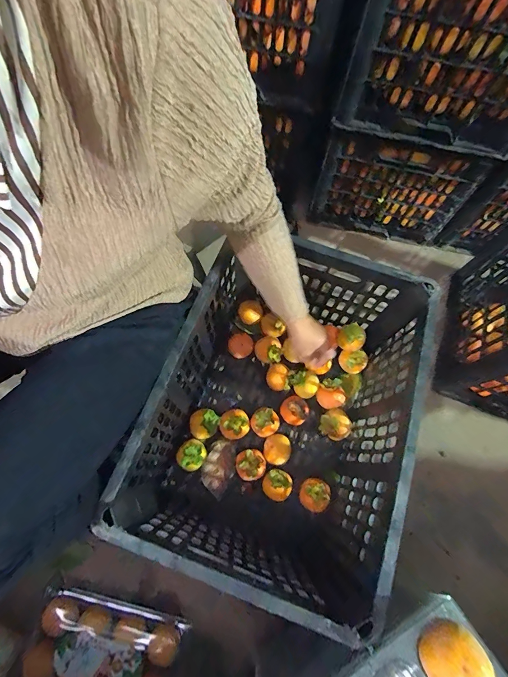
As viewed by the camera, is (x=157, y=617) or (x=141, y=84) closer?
(x=141, y=84)

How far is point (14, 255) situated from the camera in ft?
0.79

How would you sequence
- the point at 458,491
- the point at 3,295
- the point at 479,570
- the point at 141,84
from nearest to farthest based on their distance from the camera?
the point at 141,84 → the point at 3,295 → the point at 479,570 → the point at 458,491

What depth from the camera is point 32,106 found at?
0.16m

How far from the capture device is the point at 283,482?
61.3 cm

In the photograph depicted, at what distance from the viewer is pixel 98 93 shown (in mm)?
167

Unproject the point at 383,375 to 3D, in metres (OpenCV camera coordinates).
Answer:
(0.246, 0.070, 0.623)

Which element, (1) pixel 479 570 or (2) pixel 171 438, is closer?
(2) pixel 171 438

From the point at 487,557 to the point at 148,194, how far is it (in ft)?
2.87

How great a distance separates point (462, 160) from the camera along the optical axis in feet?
2.18

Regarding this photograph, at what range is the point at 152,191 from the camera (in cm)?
22.7

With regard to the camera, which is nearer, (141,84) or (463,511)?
(141,84)

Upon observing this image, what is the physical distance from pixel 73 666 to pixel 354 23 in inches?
42.90

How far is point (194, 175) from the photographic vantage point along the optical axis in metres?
0.24

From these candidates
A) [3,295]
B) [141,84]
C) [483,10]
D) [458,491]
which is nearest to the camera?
[141,84]

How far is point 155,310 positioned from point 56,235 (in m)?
0.19

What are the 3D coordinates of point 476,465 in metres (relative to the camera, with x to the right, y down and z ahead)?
(0.496, 0.283, 0.731)

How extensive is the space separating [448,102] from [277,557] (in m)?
0.84

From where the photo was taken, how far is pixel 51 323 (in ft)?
1.18

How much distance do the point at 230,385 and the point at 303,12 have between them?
672 mm

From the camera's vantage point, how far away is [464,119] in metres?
0.60

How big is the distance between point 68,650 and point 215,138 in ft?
2.45

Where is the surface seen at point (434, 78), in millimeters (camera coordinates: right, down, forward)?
(303, -437, 551)
